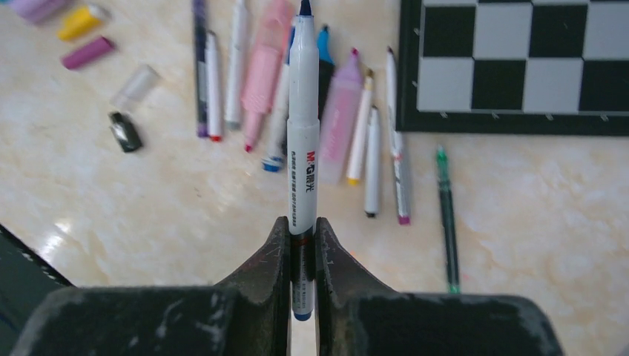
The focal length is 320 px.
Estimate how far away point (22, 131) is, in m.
0.28
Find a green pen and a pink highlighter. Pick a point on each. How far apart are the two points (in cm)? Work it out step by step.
Green pen: pixel (442, 159), depth ≈ 24.2 cm
Pink highlighter: pixel (271, 41), depth ≈ 24.1 cm
Offset in the image plane ≈ 15.6 cm
Depth offset = 24.2 − 24.1 = 0.1 cm
Total distance = √(offset in the image plane² + depth offset²) = √(15.6² + 0.1²) = 15.6 cm
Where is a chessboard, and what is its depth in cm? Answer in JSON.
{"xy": [514, 66], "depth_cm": 21.7}
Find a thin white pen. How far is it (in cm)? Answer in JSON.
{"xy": [302, 126], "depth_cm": 9.8}
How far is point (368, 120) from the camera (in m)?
0.24
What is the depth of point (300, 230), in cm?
11.5
